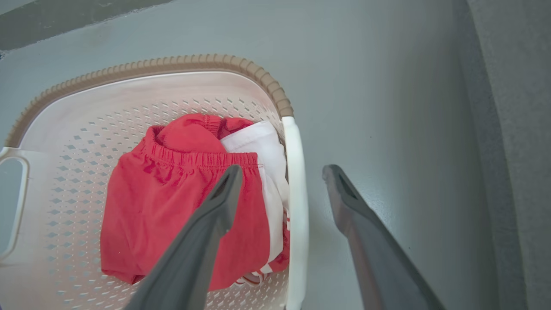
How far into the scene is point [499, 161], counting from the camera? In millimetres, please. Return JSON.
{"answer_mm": 140}

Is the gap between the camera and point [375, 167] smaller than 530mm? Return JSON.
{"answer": true}

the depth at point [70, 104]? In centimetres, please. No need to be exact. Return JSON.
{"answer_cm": 20}

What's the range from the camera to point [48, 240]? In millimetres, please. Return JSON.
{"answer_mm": 207}

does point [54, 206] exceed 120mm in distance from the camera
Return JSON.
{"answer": true}

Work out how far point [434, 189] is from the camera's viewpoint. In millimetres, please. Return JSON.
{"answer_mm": 213}

